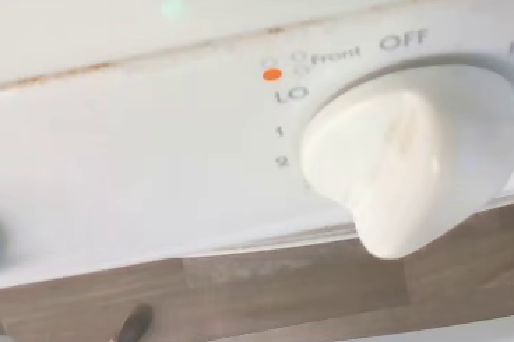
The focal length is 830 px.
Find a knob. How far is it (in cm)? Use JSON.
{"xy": [412, 151], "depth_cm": 16.3}
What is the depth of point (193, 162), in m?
0.19
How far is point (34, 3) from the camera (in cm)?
14.0
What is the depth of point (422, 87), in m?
0.17
